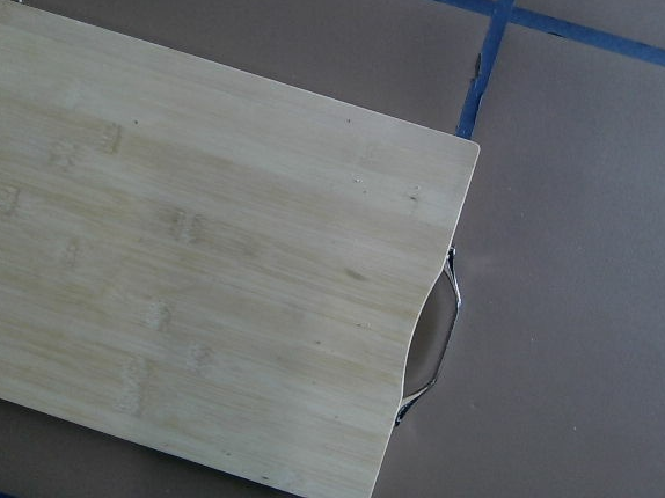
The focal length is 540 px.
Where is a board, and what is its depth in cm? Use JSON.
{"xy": [221, 237], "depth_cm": 33.4}
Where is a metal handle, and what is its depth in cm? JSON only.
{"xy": [448, 269], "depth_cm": 33.8}
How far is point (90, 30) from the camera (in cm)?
33.6
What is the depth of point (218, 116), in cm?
33.4
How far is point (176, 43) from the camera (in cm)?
34.4
